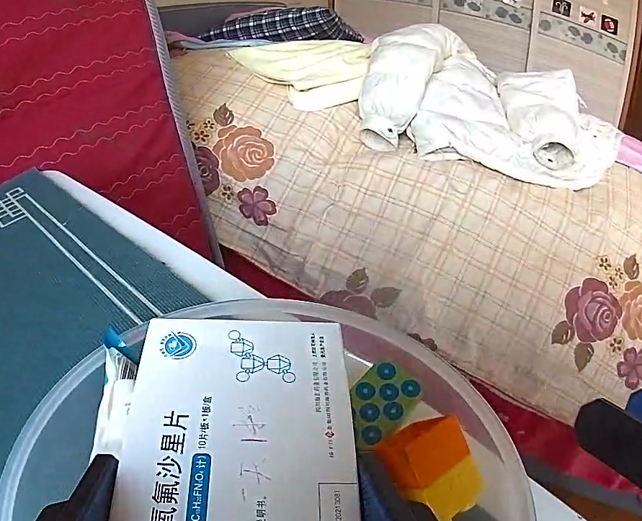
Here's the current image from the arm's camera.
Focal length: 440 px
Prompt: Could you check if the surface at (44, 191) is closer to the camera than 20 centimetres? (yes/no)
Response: no

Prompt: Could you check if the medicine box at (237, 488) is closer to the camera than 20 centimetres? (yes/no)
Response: yes

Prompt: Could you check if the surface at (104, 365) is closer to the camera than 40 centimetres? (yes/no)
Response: yes

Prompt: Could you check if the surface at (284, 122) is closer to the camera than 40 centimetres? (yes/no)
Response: no

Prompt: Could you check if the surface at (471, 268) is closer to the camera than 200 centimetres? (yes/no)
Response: yes

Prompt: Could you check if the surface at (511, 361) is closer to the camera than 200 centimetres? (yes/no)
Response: yes

